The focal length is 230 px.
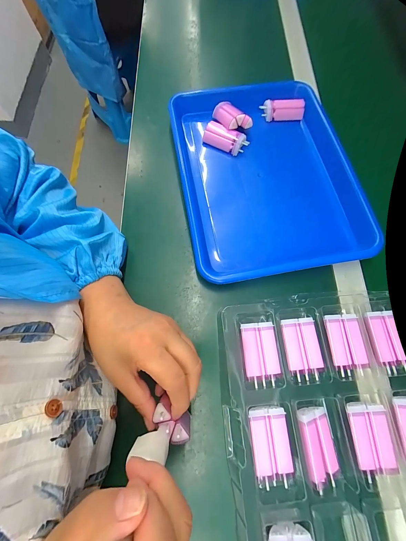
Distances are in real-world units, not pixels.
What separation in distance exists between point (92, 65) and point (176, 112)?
3.473 feet

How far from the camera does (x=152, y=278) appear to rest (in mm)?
311

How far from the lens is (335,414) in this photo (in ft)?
0.856

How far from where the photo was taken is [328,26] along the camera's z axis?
0.806 m

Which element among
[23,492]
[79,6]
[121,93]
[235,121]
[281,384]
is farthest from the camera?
[121,93]

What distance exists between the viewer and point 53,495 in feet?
0.499

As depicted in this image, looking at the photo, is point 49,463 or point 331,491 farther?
point 331,491

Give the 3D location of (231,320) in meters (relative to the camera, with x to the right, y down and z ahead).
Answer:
(0.034, 0.060, 0.270)

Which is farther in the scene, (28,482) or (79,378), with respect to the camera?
(79,378)

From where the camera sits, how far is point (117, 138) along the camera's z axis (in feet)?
4.713

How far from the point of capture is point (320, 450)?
23.5 centimetres

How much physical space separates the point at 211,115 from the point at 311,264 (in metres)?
0.310

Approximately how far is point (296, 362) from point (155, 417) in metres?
0.164

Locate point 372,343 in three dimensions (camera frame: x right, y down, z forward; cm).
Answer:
(20.3, 8.7, 27.3)

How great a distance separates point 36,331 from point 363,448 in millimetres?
333

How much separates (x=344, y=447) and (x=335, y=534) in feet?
0.250

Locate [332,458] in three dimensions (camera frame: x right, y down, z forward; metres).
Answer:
(0.136, 0.199, 0.240)

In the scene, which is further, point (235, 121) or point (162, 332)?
point (235, 121)

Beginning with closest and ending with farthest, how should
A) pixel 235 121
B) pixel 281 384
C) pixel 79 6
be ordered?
1. pixel 281 384
2. pixel 235 121
3. pixel 79 6

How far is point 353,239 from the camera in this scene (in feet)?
1.135

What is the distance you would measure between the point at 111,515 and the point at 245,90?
51.6cm

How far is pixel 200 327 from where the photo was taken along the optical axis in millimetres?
290

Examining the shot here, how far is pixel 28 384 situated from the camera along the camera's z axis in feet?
0.538
